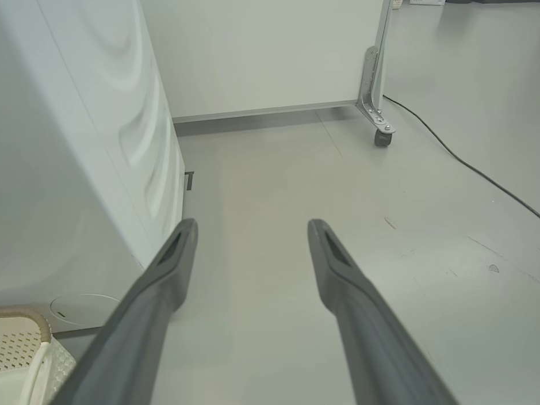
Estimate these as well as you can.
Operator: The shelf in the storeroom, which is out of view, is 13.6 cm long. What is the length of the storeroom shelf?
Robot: The storeroom shelf is 13.6 cm long.
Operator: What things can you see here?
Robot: I can see two gripper fingers, a white panel on a wheeled stand, a white appliance-like object with wavy sides, a dark cable and part of a cream basket.
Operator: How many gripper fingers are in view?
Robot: There are two gripper fingers in view.
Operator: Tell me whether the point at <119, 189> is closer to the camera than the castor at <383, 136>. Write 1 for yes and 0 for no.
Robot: 1
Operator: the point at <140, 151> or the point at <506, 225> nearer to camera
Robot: the point at <140, 151>
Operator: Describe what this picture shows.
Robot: A gripper points across a smooth grey floor towards a white board on a wheeled frame, with a tall white object on the left and a dark cable on the right.
